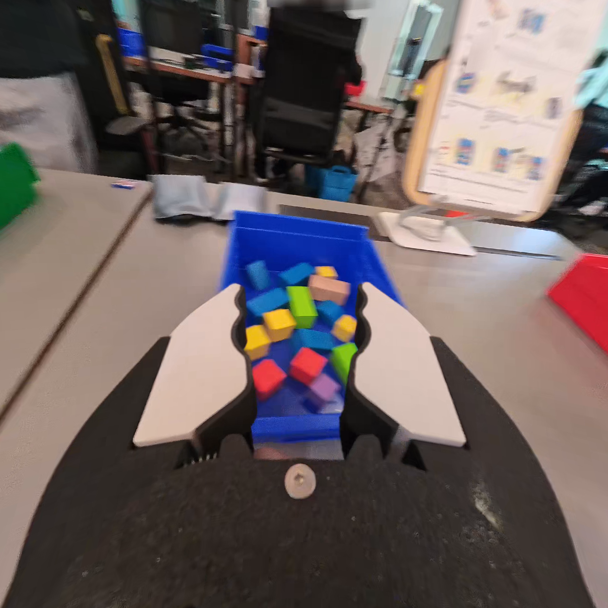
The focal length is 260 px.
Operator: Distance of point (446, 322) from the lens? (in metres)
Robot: About 0.450 m
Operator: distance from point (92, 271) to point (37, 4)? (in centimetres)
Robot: About 62.8 cm
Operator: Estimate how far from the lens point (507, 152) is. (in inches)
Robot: About 19.8 in
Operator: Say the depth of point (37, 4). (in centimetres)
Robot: About 52.9 cm
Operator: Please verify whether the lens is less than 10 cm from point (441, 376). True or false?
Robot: True
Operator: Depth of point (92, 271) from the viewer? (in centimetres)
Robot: About 39.6 cm
